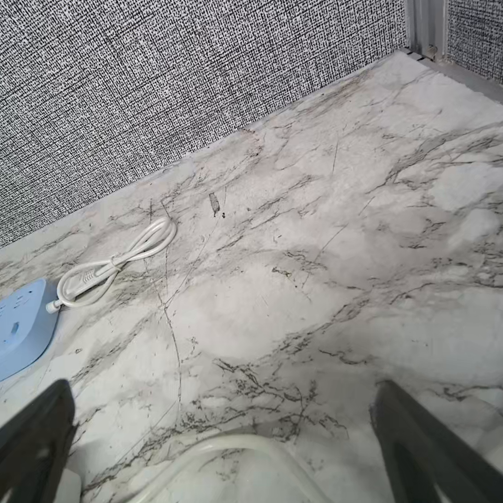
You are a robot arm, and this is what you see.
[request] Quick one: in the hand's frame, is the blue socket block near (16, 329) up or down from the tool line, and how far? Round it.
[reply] 15 centimetres down
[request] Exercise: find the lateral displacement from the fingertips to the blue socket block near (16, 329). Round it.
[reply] 23 centimetres to the left
